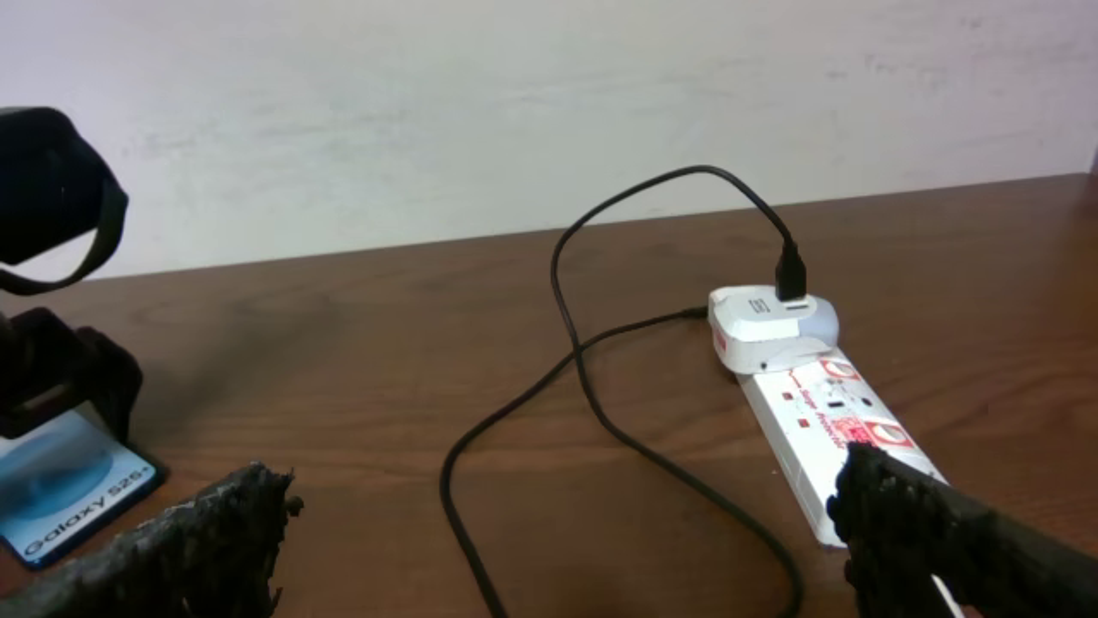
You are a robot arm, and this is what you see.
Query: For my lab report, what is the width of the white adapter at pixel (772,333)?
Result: 70 millimetres
